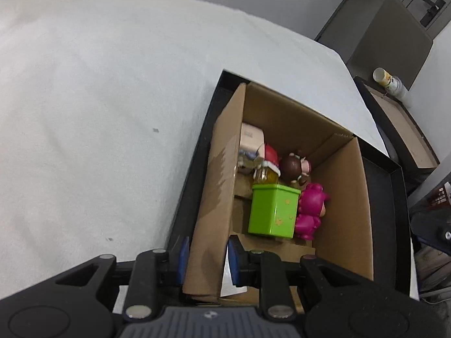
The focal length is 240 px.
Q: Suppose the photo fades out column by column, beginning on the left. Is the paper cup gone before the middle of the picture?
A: no
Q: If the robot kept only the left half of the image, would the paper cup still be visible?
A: no
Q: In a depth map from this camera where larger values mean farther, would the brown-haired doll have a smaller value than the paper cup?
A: yes
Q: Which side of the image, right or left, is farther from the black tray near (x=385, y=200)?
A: left
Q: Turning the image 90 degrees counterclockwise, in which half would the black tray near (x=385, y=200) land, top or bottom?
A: top
